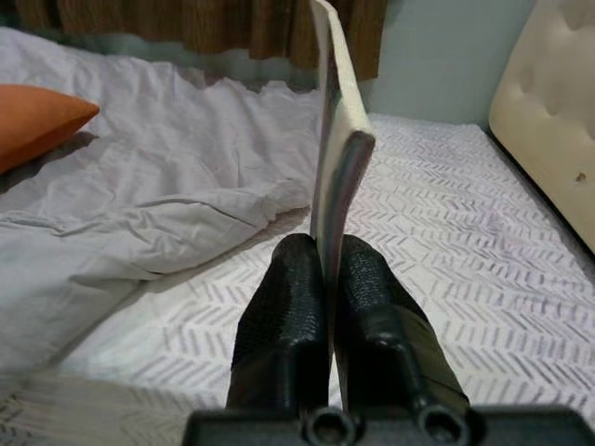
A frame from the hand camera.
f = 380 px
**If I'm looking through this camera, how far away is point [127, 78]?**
100.8 cm

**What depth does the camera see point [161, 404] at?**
39.0 cm

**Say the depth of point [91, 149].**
71.8 cm

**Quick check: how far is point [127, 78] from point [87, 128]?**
29.7 cm

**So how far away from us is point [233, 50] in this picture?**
107.3 cm

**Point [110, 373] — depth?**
38.8 cm

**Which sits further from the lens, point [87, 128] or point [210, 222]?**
point [87, 128]

